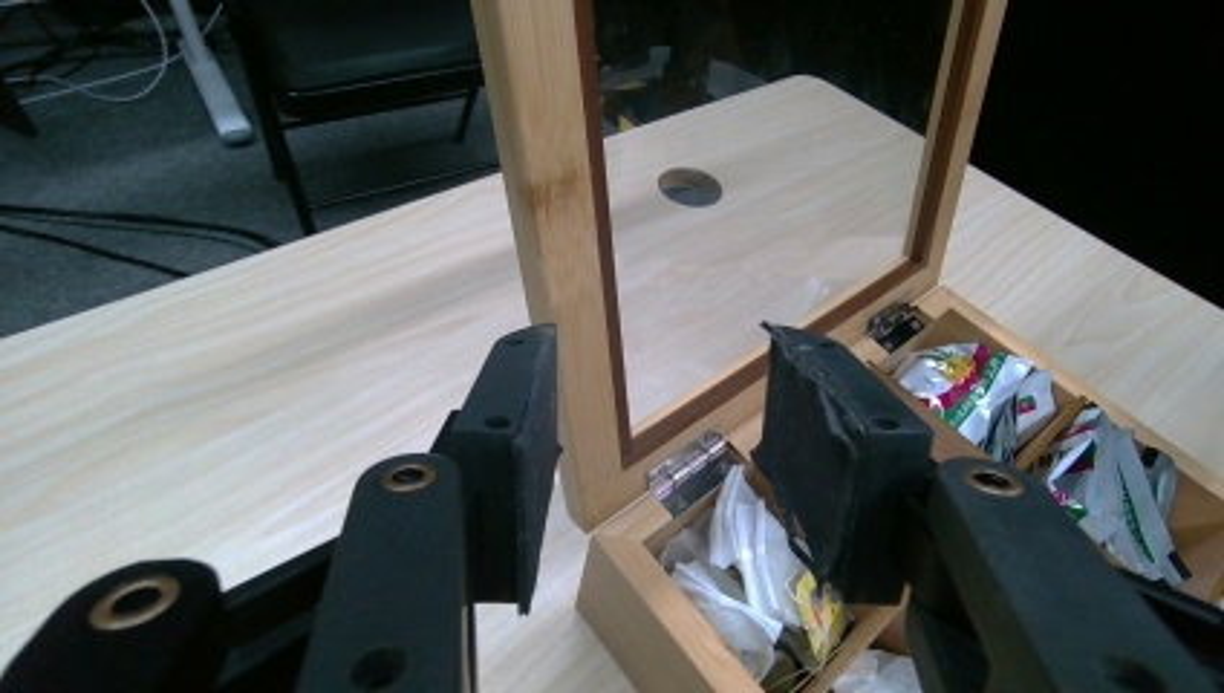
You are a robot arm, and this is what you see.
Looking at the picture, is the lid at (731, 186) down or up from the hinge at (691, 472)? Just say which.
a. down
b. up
b
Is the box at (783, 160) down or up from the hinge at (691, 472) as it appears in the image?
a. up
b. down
a
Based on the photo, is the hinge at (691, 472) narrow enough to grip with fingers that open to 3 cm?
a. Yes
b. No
a
